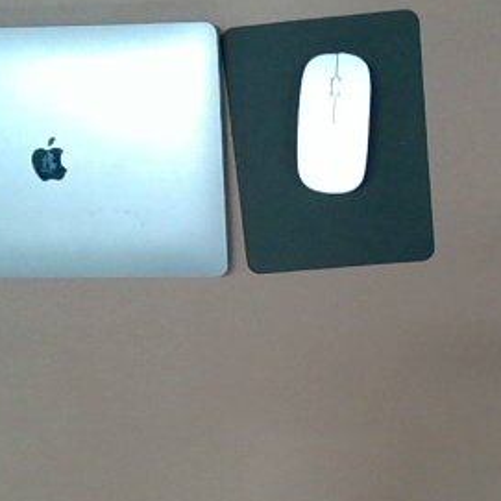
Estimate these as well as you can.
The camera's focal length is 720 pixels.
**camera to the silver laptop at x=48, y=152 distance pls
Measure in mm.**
~611 mm

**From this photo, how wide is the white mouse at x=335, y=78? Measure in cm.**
~6 cm

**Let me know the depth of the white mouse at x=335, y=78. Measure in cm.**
~59 cm

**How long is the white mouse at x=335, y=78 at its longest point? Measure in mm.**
~114 mm

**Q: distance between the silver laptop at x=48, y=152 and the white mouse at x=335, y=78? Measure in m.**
~0.25 m

